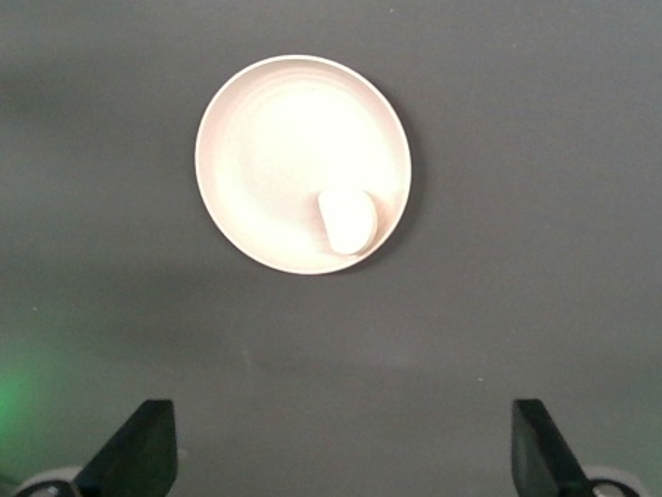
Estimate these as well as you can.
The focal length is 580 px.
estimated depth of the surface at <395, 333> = 56.1 centimetres
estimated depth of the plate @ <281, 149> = 52.4 centimetres
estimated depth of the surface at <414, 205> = 52.0 centimetres
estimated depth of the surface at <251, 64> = 51.0 centimetres
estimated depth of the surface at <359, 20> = 48.0 centimetres
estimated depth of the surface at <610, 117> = 46.3 centimetres
